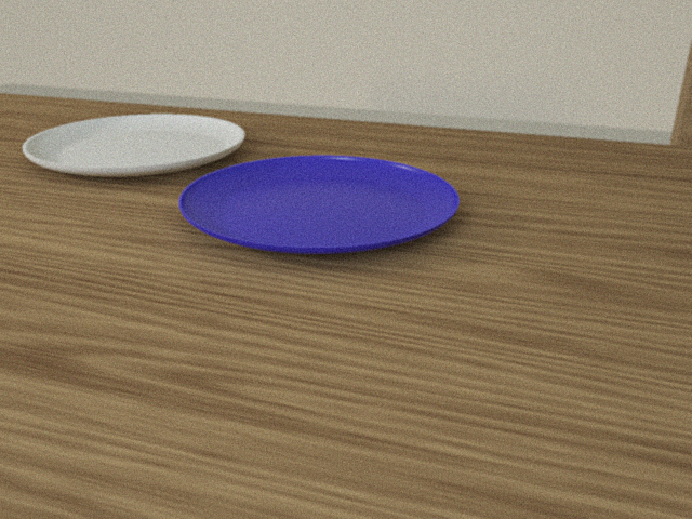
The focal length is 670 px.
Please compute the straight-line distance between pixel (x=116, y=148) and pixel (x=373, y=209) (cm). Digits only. 24
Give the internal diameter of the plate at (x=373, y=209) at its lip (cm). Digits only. 17
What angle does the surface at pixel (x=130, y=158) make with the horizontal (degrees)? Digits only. 0
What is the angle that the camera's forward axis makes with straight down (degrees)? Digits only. 65
